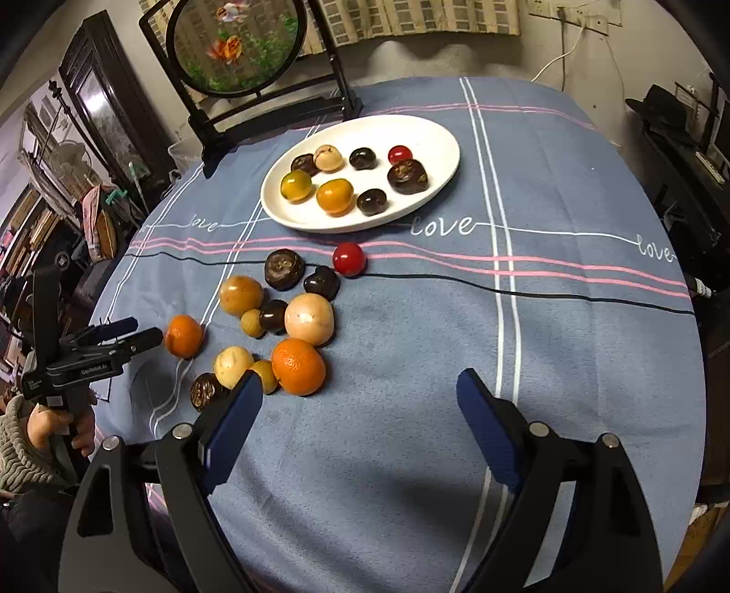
Prompt: Tell me the distance from the viewpoint to point column 393, row 311.
(A) 10.6 cm (B) 23.2 cm (C) 7.2 cm (D) 15.7 cm
Response: (B)

Prompt: distance camera point column 232, row 159
(A) 95.3 cm (B) 51.0 cm (C) 27.3 cm
Response: (B)

Prompt: Distance of point column 249, row 379 from the lens?
(A) 10.0 cm (B) 5.5 cm (C) 33.0 cm (D) 18.2 cm
Response: (A)

Prompt: Checking: how far is point column 307, row 350 from my camera right now?
(A) 2.1 cm (B) 19.7 cm (C) 9.4 cm (D) 4.5 cm
Response: (B)

Prompt: I need to know: is point column 199, row 371 over 20 cm from the camera?
(A) No (B) Yes
Response: (B)

